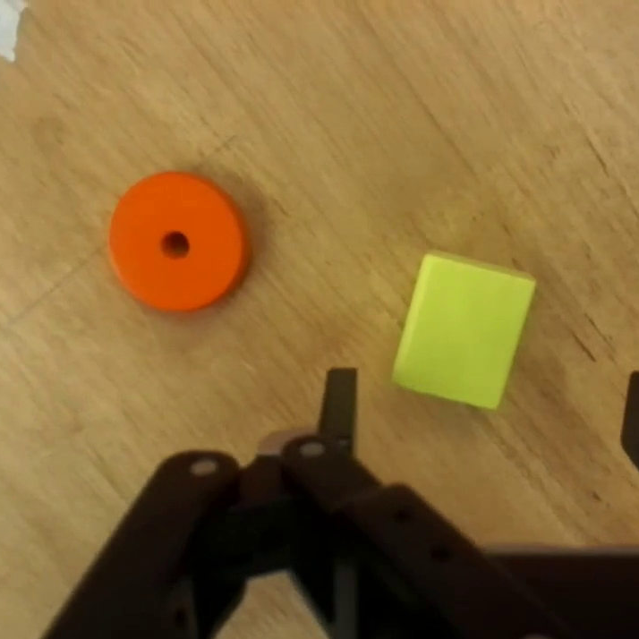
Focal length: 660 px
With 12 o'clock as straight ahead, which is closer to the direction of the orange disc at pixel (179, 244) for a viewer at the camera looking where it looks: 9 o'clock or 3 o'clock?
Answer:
9 o'clock
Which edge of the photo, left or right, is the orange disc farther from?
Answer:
right
